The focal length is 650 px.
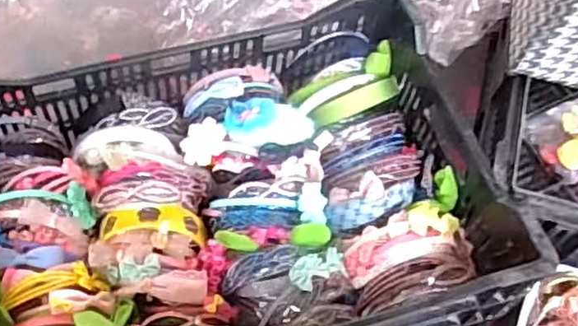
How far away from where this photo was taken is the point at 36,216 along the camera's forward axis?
0.704m

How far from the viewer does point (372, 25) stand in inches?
34.55

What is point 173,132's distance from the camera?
32.88 inches

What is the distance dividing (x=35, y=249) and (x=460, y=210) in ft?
1.631

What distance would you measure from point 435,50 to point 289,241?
47.4 cm

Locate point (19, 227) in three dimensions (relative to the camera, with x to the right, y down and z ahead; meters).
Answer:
(-0.313, 0.074, 0.726)

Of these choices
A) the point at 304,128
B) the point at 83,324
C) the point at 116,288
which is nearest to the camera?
the point at 83,324

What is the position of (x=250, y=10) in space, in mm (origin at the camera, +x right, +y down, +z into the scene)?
(-64, -234, 1042)

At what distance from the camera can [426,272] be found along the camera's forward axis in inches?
28.32

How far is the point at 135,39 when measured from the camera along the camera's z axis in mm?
1120

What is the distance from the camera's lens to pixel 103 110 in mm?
836

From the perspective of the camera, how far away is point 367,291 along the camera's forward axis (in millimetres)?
750

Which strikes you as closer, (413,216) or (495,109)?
(413,216)

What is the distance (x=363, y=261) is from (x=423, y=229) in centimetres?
7.4

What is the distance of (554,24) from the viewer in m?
0.779

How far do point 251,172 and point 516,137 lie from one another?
0.312m

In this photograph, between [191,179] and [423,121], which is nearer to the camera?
[191,179]

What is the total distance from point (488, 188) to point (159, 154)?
371mm

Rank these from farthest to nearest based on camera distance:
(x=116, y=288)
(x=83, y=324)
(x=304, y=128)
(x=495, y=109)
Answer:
(x=495, y=109), (x=304, y=128), (x=116, y=288), (x=83, y=324)

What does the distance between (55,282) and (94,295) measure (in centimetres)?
4.5

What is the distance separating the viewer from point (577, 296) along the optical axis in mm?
815

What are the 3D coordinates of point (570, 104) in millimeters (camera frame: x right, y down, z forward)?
(317, -63, 802)
